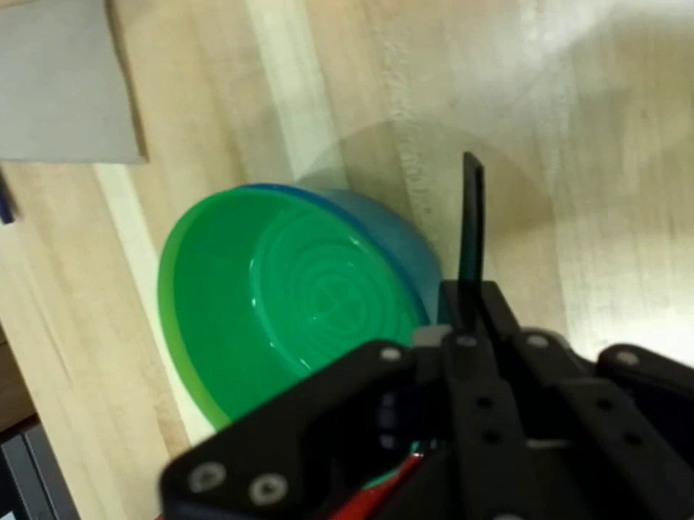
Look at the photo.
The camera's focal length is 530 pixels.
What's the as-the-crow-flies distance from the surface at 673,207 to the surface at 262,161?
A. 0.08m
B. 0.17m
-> B
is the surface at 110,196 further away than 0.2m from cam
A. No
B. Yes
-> B
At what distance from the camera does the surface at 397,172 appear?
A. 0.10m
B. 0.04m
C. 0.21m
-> C
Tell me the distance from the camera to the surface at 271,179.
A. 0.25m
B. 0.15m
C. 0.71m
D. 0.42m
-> A
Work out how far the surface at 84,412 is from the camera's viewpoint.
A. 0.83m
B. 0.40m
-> B
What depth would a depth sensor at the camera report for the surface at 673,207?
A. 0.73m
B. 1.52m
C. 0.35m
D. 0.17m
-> D
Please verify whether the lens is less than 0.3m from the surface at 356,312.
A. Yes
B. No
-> A
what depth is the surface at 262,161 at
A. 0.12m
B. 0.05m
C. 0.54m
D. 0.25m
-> D
